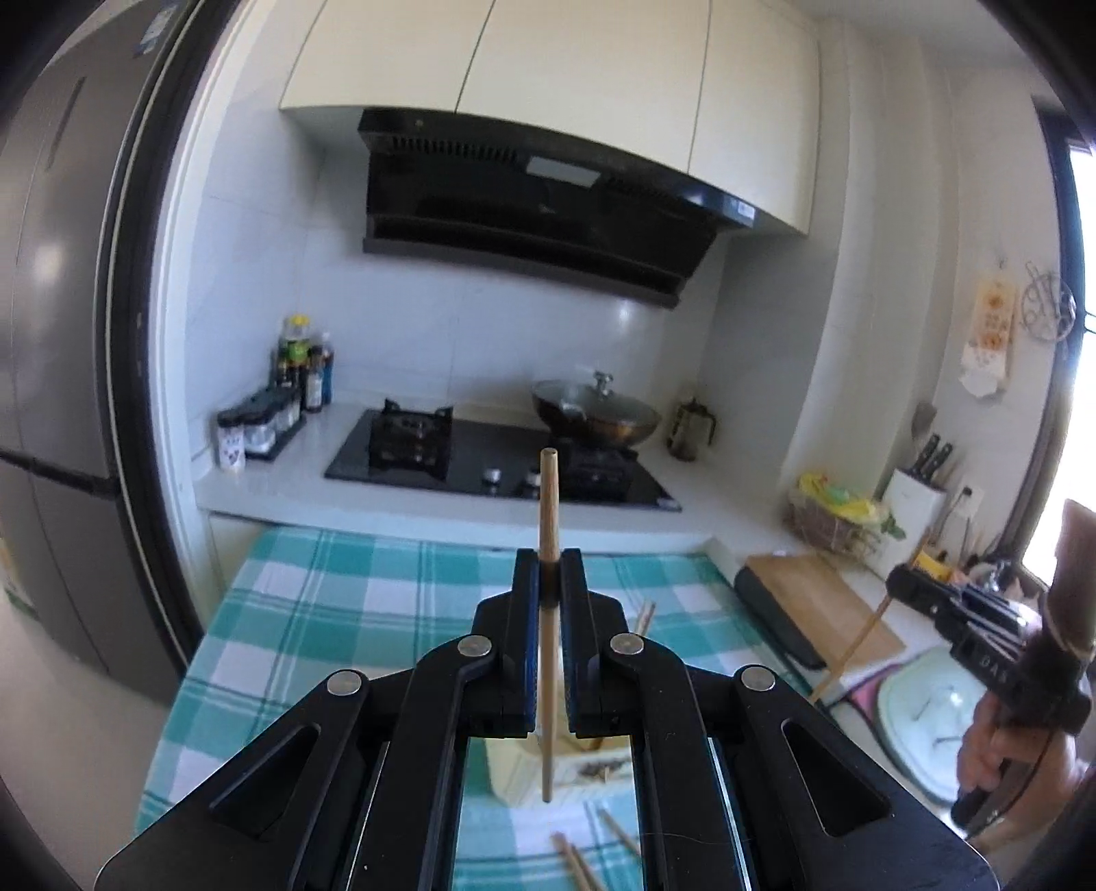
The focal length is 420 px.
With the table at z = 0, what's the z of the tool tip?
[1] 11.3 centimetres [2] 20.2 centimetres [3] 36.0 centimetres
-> [3]
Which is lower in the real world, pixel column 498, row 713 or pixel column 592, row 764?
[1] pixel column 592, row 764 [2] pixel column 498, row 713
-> [1]
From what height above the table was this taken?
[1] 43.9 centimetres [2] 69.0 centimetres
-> [1]
